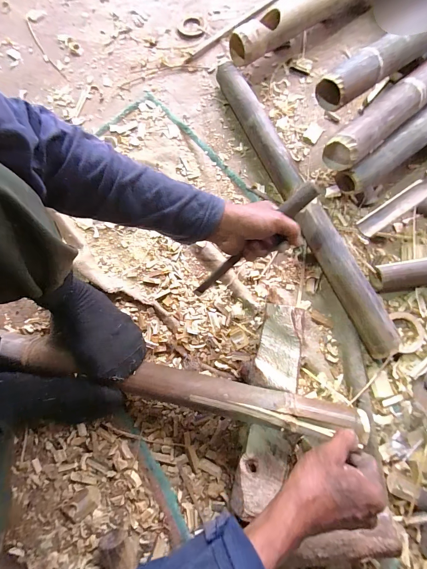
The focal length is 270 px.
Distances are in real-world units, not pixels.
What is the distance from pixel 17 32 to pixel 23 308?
673mm

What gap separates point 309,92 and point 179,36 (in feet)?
1.11

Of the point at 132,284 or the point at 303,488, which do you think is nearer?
the point at 303,488

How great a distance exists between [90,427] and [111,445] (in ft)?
0.16

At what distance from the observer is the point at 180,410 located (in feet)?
1.61

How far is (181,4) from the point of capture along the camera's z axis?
649 millimetres

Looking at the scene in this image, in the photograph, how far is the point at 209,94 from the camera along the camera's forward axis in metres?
0.61

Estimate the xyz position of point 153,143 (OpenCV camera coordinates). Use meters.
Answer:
(-0.131, -0.305, 0.583)

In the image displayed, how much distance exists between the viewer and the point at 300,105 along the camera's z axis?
0.60 metres

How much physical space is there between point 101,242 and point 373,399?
58.0 centimetres

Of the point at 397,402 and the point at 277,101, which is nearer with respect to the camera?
the point at 397,402

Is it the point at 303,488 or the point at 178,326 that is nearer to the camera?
the point at 303,488

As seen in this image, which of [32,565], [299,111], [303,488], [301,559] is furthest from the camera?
[299,111]

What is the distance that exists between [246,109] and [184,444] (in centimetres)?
64.9

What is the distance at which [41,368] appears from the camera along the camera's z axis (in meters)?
0.45

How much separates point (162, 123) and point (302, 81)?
1.095 feet

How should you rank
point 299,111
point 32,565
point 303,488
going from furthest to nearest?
point 299,111 → point 32,565 → point 303,488

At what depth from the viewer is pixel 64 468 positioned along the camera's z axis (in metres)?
0.47

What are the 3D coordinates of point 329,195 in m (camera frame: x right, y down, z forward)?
(0.238, -0.184, 0.556)

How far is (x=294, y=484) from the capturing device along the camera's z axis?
0.960ft

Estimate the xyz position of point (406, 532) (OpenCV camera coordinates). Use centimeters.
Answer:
(31.3, 40.2, 44.7)

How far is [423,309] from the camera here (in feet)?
1.66

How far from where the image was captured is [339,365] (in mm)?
493
